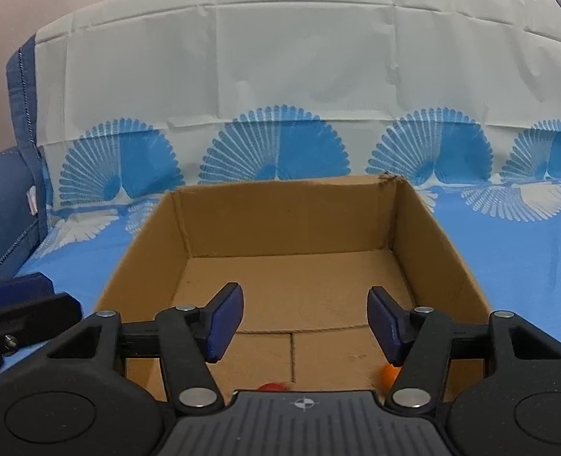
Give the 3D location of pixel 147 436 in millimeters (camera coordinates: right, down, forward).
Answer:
(-20, 31, 46)

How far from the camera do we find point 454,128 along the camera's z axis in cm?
61.3

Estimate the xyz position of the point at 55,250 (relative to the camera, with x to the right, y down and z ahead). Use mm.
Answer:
(-406, 45, 565)

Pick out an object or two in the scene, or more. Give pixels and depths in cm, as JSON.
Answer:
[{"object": "cardboard box", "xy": [425, 231], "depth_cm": 33.9}]

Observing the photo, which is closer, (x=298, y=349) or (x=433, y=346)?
(x=433, y=346)

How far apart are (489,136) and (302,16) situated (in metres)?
0.43

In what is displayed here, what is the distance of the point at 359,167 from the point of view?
0.65m

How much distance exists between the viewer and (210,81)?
0.60 m

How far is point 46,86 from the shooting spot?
58.8cm

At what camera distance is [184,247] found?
1.533 ft

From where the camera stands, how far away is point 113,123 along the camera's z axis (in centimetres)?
61.1

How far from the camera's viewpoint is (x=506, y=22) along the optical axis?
1.803 feet

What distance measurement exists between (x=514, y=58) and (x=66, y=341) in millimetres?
815

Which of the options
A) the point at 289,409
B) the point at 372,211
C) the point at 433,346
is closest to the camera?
the point at 289,409

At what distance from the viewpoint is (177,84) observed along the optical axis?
596 millimetres

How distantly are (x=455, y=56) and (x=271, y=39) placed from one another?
1.150ft

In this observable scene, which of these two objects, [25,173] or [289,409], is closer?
[289,409]

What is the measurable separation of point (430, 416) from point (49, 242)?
0.74m
